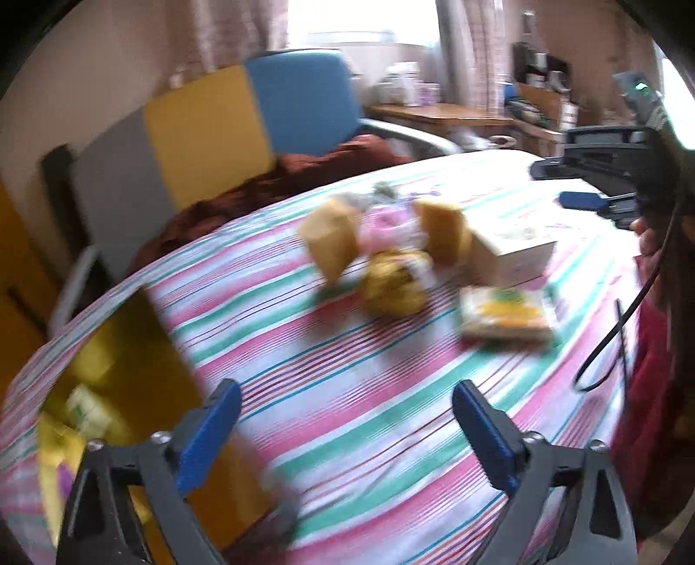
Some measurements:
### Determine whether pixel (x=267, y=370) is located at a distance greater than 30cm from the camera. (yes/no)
no

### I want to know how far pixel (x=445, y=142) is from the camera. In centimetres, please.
Approximately 63.4cm.

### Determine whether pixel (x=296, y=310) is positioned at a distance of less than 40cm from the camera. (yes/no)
yes

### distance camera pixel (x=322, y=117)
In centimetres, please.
That's 78.8cm.

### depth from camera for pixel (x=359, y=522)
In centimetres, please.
Somewhere near 12.8cm.

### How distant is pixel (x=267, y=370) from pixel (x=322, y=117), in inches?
Roughly 36.6in in a straight line.

